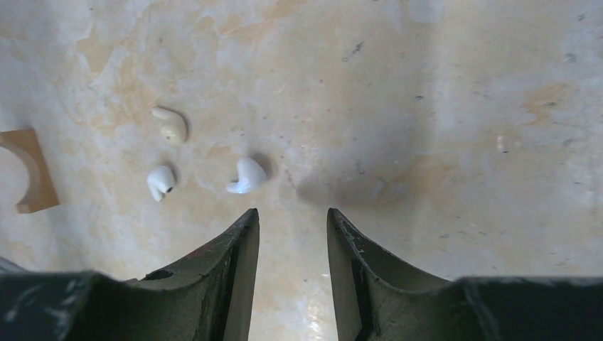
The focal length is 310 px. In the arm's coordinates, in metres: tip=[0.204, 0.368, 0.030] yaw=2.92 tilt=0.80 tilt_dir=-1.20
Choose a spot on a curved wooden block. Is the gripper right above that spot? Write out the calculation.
Curved wooden block: pixel (18, 140)
Spot straight below the gripper: (309, 205)
Error right in the image ≈ -0.285 m
Error up in the image ≈ 0.017 m
Image right, in the arm's axes = (cos(yaw), sin(yaw)) = (cos(2.92), sin(2.92)) = (-0.976, 0.220)
Image up, in the arm's axes = (-sin(yaw), cos(yaw)) = (-0.220, -0.976)
Move = error right * image right + error up * image up = -0.285 * (-0.976, 0.220) + 0.017 * (-0.220, -0.976) = (0.274, -0.079) m
Target = tip + move = (0.204, 0.368) + (0.274, -0.079) = (0.478, 0.289) m
Distance to move = sqrt(0.274^2 + (-0.079)^2) = 0.285 m
Lined up (within 0.02 m)? 0.285 >= 0.02, so no
